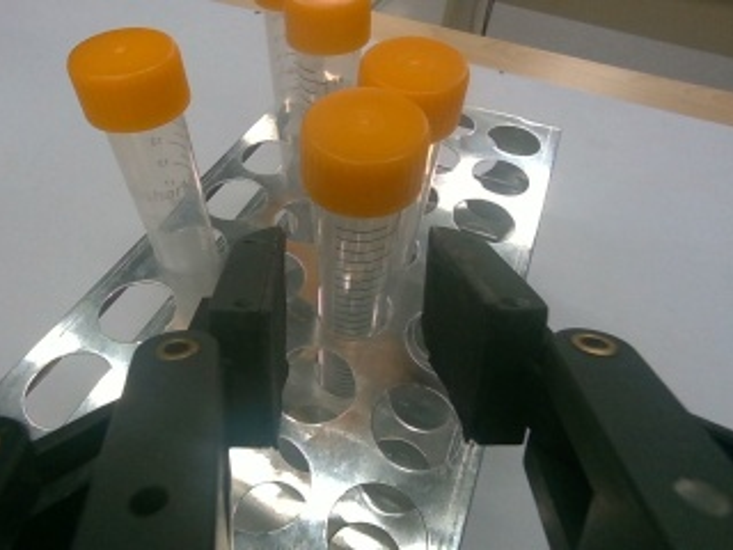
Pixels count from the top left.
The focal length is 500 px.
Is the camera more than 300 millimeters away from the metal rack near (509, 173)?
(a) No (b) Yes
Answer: (a) No
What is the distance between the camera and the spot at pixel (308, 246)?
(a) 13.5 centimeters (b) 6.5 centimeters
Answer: (a) 13.5 centimeters
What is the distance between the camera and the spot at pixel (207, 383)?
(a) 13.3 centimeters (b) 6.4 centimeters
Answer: (b) 6.4 centimeters
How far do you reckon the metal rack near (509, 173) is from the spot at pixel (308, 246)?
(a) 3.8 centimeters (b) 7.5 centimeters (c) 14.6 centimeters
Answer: (b) 7.5 centimeters
